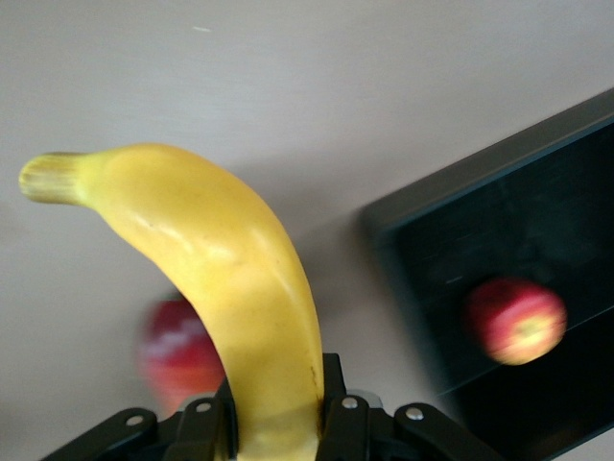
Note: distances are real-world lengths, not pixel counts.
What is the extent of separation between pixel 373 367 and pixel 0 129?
373mm

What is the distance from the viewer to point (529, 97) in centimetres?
33.4

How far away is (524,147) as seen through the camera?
0.310 meters

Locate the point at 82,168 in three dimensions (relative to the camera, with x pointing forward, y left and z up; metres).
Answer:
(0.122, 0.075, 0.022)

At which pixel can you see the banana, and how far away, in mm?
[230,268], 118 mm

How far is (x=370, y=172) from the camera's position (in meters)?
0.326

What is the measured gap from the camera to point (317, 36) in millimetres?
296

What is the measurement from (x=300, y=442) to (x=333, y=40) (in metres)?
0.285

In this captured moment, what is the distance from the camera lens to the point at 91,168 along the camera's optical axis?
0.122m

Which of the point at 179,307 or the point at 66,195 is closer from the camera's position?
the point at 66,195

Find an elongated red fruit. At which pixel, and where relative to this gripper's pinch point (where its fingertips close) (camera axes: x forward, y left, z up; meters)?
(172, 351), offset (0.112, 0.093, -0.025)

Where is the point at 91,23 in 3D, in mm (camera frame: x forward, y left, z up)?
(270, 160, 155)

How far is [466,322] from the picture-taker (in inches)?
14.71

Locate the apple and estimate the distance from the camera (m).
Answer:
(515, 319), 0.309 m

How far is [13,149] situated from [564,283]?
512mm

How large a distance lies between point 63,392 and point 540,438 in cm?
42.9

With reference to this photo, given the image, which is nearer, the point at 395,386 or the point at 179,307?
the point at 179,307

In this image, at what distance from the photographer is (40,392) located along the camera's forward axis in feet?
1.049

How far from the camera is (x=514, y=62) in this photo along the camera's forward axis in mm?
325

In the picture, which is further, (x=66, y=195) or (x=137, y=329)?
(x=137, y=329)
